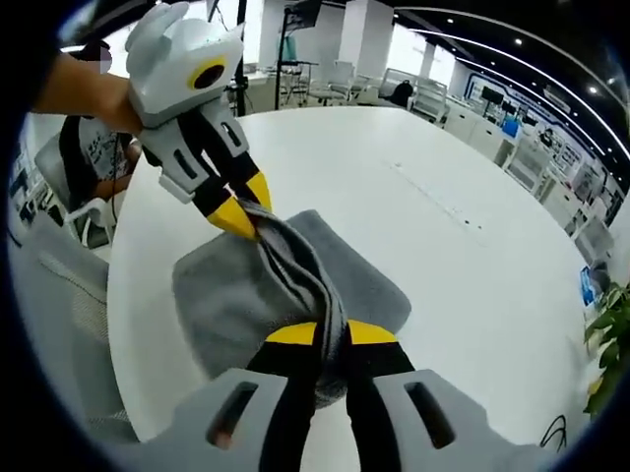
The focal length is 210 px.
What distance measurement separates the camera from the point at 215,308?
0.581 feet

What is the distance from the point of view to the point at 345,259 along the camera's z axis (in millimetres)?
230

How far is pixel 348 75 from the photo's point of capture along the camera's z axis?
8.435 feet

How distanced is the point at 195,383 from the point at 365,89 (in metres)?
3.59

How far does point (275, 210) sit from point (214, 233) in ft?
0.31

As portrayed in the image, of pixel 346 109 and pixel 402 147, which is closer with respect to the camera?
pixel 402 147

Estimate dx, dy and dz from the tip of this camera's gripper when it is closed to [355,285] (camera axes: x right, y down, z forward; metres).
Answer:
(0.019, 0.002, 0.081)

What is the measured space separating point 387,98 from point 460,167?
2.32 m

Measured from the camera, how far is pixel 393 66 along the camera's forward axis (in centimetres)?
394.1

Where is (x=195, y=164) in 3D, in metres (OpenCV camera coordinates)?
(-0.098, -0.049, 0.129)

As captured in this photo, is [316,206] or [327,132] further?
[327,132]

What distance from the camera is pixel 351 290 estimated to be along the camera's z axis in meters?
0.20

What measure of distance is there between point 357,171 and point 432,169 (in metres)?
0.21

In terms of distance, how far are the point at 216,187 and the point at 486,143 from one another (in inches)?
104.12

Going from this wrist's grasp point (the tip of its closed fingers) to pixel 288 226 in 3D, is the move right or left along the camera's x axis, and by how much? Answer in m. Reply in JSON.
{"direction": "left", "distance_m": 0.040}

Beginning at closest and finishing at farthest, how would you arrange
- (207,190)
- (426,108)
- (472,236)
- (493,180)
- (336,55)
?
(207,190)
(472,236)
(493,180)
(426,108)
(336,55)

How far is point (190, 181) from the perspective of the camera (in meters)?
0.13

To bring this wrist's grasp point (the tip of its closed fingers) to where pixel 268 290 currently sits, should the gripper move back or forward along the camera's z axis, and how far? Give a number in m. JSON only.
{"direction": "forward", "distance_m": 0.060}

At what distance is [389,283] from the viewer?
0.21 metres

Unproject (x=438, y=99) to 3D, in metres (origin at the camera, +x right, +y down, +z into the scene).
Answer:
(1.420, -1.644, 1.979)

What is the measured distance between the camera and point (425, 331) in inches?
7.54

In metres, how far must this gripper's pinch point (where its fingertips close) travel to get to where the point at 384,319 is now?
0.08

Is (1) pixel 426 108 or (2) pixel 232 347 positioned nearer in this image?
(2) pixel 232 347

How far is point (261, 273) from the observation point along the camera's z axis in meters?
0.20

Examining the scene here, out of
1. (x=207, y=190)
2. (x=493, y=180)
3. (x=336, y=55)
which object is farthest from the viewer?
(x=336, y=55)

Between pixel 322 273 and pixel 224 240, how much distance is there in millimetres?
148

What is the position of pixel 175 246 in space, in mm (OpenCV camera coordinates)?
(-207, 23, 232)
